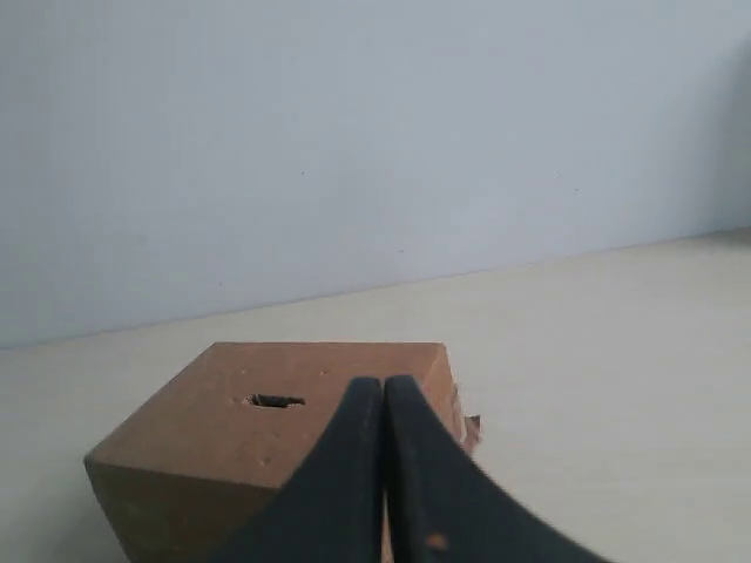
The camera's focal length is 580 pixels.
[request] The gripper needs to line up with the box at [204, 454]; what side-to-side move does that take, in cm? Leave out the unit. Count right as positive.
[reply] -9.5
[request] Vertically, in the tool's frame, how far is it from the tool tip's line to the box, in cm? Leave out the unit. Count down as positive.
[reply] +14.5
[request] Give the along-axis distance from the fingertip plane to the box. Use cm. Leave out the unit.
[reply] 16.9
